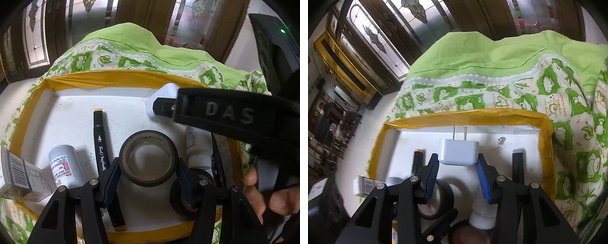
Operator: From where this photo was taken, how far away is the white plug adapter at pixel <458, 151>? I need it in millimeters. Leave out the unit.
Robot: 105
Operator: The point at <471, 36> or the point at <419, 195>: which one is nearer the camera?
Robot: point at <419, 195>
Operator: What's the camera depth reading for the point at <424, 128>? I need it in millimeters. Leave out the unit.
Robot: 199
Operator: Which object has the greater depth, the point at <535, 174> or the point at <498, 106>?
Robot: point at <498, 106>
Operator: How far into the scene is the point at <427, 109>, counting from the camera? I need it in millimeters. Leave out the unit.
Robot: 207
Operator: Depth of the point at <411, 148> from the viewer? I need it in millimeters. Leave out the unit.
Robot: 213
